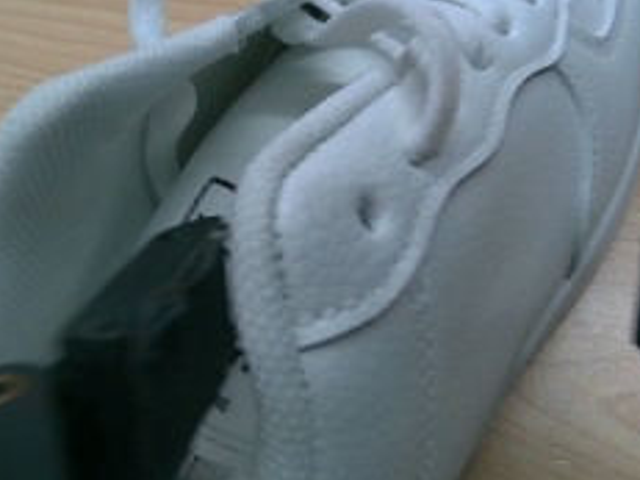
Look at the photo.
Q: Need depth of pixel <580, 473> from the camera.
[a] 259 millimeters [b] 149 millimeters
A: [b]
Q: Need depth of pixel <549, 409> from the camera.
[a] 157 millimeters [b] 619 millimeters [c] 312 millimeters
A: [a]
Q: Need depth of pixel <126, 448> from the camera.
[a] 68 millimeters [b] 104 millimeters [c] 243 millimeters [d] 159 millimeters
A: [a]
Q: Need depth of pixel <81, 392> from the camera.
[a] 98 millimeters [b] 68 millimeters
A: [b]
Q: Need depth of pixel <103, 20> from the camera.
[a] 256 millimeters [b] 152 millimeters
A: [a]
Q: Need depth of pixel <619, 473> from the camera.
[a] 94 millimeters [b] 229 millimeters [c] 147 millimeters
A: [c]
